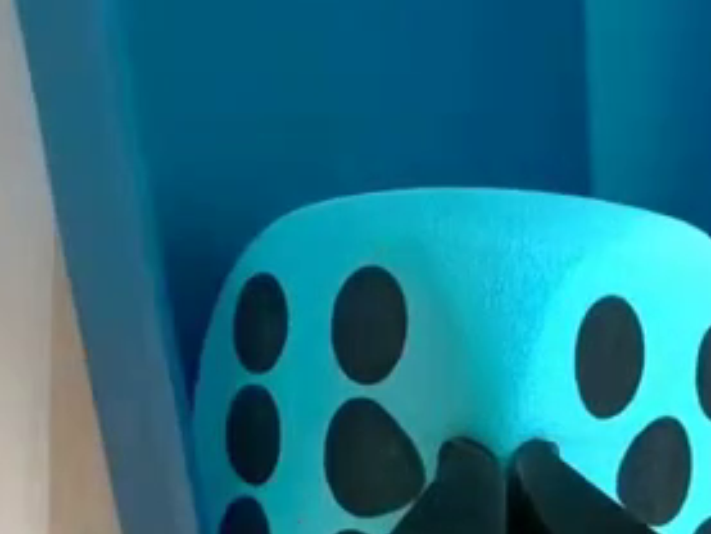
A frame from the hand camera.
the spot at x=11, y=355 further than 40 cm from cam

no

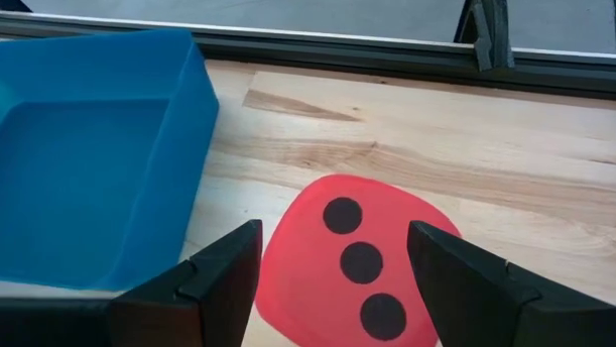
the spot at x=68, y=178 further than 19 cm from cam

yes

